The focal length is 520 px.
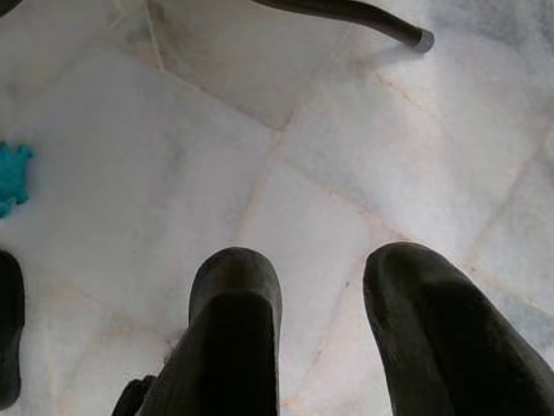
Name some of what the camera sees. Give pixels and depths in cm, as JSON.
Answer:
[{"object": "blue toy", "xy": [3, 176], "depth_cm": 60.9}]

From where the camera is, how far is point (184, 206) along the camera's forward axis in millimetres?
637

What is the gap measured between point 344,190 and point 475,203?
0.16 metres

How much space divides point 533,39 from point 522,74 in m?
0.04

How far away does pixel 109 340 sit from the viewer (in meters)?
0.62

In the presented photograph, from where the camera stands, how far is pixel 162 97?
644 mm

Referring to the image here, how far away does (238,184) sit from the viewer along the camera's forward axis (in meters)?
0.64

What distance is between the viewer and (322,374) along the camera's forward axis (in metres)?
0.63

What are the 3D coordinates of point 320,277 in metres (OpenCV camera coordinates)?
(0.053, 0.086, 0.640)

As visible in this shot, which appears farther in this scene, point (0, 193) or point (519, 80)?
point (519, 80)

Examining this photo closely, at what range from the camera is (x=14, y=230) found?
62.6 cm

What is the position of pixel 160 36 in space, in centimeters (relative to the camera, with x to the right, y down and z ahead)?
(-14.4, -21.0, 64.9)

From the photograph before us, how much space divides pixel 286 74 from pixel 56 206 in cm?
32.7

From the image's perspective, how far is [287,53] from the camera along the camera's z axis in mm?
656

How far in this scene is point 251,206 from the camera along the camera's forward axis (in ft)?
2.10

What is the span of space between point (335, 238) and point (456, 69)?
257 millimetres
